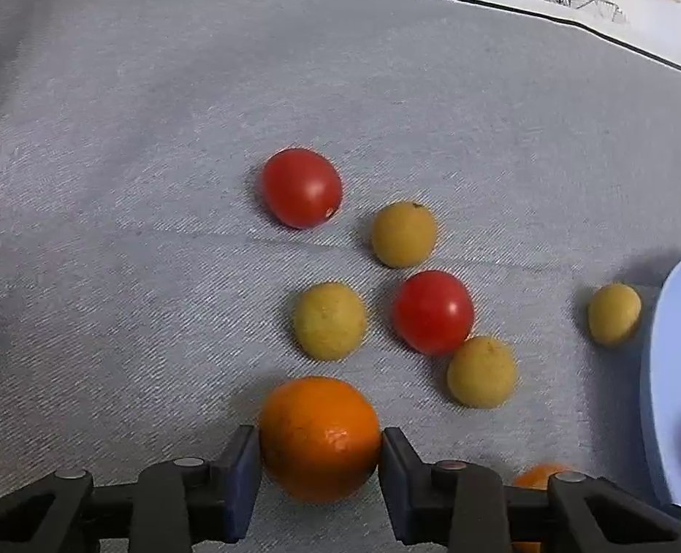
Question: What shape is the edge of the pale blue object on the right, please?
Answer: Smoothly curved

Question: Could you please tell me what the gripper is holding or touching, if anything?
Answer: The gripper has a round orange fruit between its black fingers.

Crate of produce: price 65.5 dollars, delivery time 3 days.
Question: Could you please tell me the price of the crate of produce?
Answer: The crate of produce is priced at 65.5 dollars.

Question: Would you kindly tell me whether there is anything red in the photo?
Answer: Yes, there are red tomato-like items in the photo.

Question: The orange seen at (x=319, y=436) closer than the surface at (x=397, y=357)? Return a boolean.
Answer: true

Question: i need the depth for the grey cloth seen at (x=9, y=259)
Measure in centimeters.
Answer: 18.0

